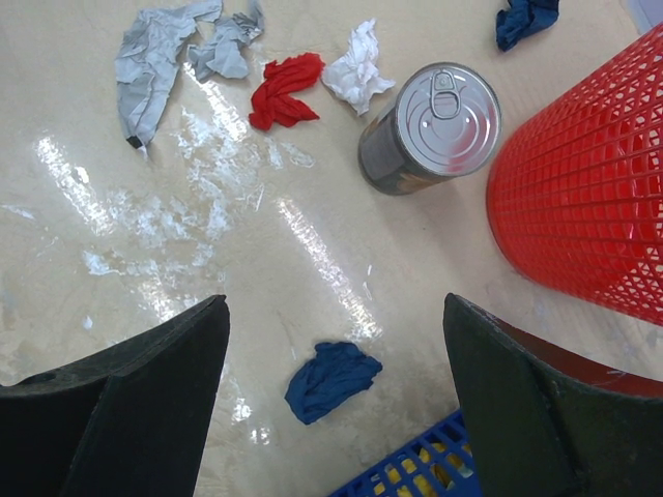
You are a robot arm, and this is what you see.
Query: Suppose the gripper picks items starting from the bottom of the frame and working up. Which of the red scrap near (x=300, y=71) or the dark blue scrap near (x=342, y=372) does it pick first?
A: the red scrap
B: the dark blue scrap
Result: B: the dark blue scrap
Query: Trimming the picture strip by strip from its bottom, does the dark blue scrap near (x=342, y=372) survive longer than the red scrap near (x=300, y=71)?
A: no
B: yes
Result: A: no
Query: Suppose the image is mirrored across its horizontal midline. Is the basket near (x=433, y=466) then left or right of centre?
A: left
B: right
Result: B: right
